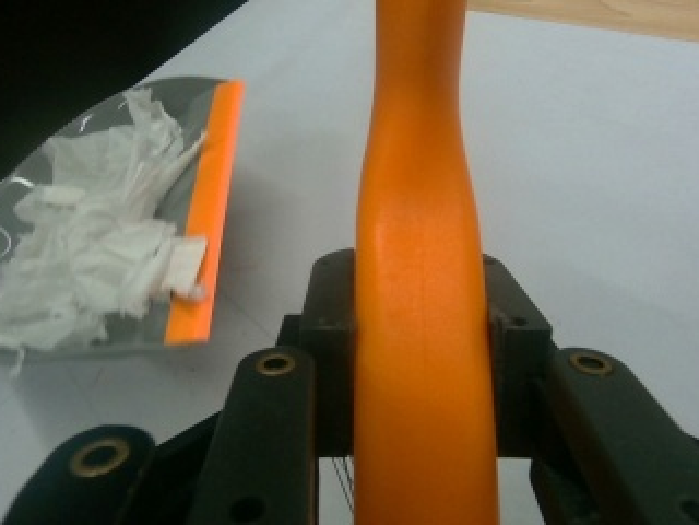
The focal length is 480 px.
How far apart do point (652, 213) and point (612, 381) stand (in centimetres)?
20.0

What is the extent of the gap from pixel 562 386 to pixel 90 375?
27.6 cm

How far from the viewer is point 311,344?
78 mm

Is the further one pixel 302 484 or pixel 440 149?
pixel 440 149

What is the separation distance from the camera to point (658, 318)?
0.197 meters

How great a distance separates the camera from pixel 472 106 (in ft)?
1.018

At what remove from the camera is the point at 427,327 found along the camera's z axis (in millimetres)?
79

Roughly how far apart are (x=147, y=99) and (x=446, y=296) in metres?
0.261

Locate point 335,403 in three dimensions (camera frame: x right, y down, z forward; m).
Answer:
(-0.002, 0.023, 0.079)

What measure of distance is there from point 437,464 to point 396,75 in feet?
0.242

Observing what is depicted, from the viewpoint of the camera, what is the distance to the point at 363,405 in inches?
3.02

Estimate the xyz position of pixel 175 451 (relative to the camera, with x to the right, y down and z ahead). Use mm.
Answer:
(-23, 25, 64)

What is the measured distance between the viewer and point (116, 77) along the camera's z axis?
0.490m

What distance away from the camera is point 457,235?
0.285ft

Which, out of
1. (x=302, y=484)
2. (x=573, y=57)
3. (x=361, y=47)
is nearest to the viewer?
(x=302, y=484)

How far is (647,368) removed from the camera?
187mm

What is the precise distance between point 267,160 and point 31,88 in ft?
0.896

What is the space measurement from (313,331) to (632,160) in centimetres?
24.1

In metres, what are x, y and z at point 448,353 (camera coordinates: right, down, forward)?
(0.016, 0.015, 0.077)

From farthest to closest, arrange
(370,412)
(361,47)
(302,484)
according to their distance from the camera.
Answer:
(361,47)
(370,412)
(302,484)

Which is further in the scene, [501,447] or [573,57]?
[573,57]

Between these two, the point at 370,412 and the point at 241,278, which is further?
the point at 241,278

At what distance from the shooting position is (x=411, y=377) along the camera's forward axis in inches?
2.99
